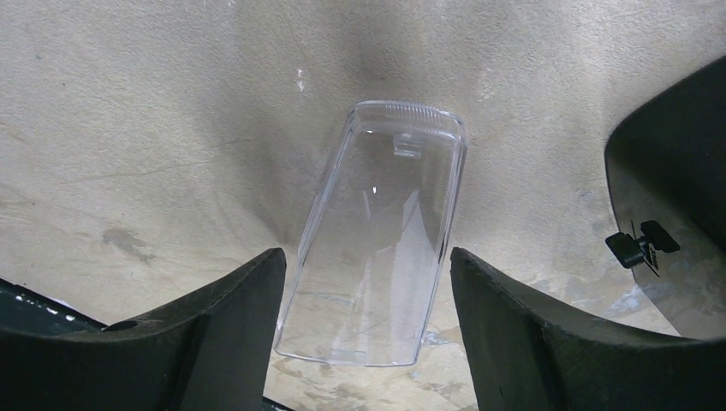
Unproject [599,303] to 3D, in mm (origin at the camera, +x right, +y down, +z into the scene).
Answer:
(119, 48, 191)

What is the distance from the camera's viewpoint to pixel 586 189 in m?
0.138

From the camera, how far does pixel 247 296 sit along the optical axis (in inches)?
4.09

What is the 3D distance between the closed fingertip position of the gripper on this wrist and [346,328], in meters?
0.069

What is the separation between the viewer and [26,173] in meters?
0.130

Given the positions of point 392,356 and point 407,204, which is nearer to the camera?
point 407,204

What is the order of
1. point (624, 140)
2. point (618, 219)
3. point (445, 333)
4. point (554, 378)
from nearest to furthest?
1. point (554, 378)
2. point (624, 140)
3. point (618, 219)
4. point (445, 333)

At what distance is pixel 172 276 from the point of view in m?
0.172

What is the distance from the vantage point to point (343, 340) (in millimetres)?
214

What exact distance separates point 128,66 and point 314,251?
0.303ft

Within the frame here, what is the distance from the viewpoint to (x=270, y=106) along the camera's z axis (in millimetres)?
114

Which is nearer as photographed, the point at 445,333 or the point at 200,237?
the point at 200,237

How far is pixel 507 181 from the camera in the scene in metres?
0.135

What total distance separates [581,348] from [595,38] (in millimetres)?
87

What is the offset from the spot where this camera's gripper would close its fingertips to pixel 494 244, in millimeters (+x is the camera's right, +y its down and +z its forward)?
(55, -12, 10)

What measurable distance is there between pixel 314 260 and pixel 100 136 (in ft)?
0.297

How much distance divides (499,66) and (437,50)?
19 mm

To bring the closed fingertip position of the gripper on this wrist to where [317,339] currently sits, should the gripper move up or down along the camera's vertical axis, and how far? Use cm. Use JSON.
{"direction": "down", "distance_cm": 4.8}

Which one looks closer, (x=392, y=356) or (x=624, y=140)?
(x=624, y=140)

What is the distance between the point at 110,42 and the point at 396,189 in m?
0.097

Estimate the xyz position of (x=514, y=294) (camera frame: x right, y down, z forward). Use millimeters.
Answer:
(37, 21, 94)

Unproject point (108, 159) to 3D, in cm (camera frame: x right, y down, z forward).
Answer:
(-9.0, -1.8, 12.7)

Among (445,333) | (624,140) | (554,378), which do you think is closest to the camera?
(554,378)

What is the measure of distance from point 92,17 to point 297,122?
0.059 metres

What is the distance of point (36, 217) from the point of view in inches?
5.72

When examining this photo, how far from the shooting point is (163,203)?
141mm

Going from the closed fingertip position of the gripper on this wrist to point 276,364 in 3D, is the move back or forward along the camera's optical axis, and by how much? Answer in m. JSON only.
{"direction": "forward", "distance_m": 0.085}
